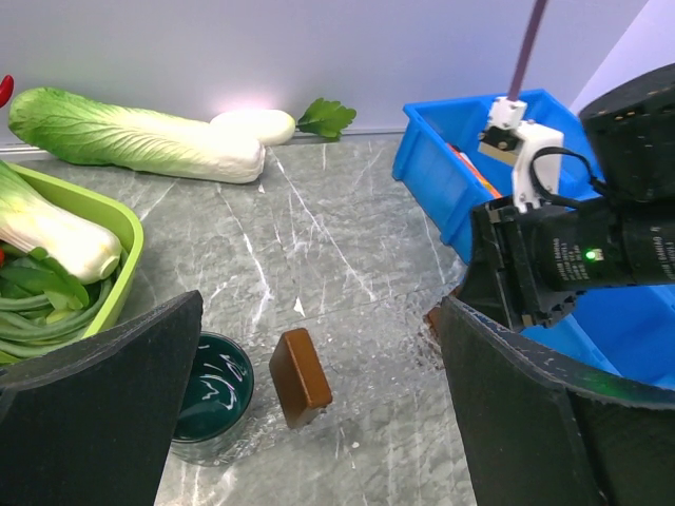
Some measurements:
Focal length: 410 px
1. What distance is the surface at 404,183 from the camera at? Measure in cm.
about 65.6 cm
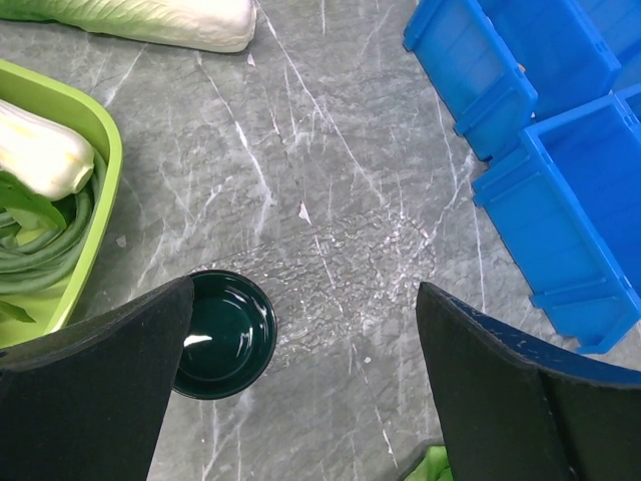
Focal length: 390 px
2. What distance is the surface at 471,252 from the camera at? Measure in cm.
about 45.7 cm
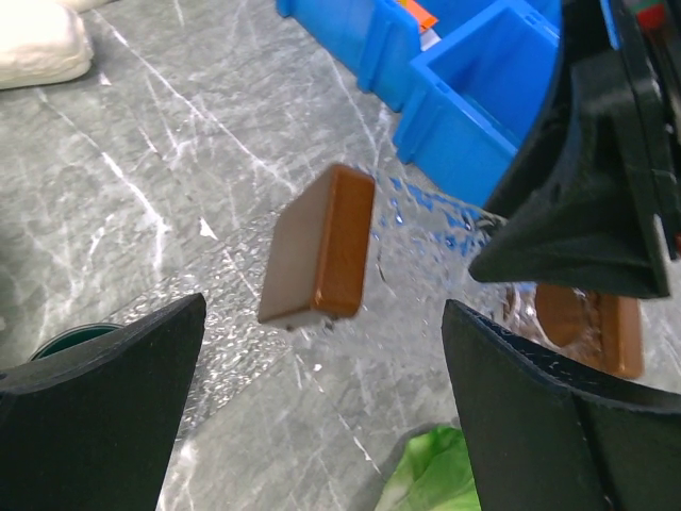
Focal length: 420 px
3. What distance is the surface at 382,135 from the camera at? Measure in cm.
about 46.0 cm
